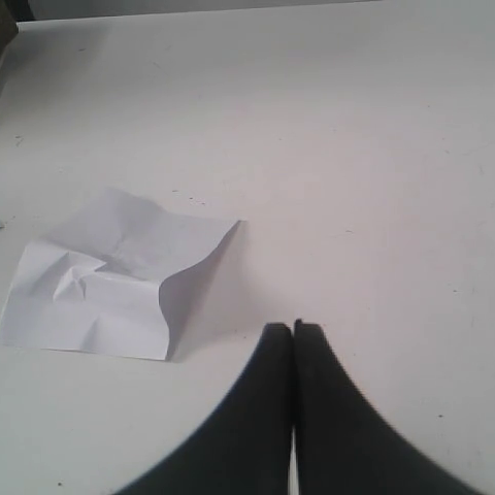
Judging by the image, how wide do you think the crumpled white paper sheet is? 10.8 centimetres.
How far is the crumpled white paper sheet from me, looking through this camera? 28.8 centimetres.
